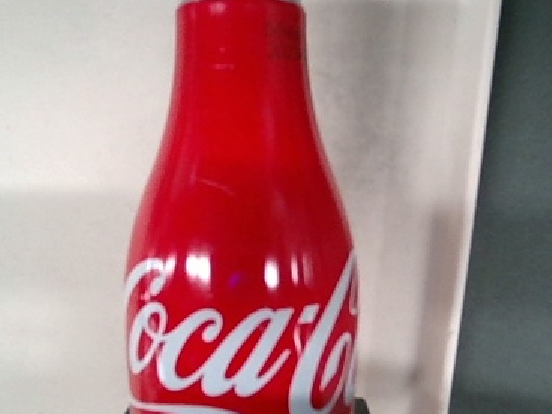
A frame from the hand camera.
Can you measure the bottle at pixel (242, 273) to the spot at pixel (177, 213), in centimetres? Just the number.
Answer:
1.6
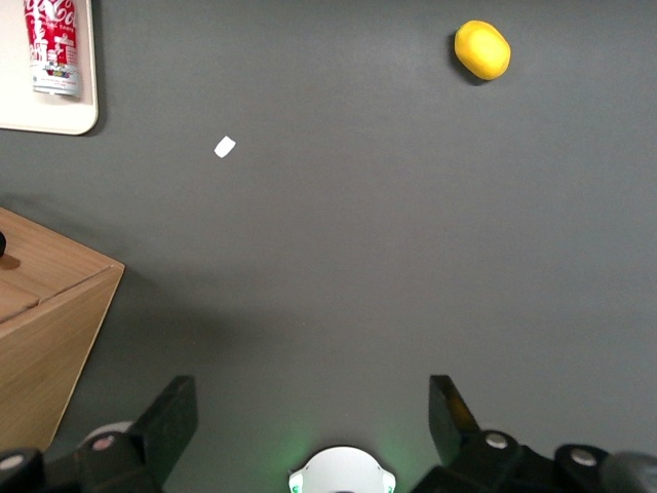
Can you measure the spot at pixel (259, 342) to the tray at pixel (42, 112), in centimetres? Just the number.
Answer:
45.2
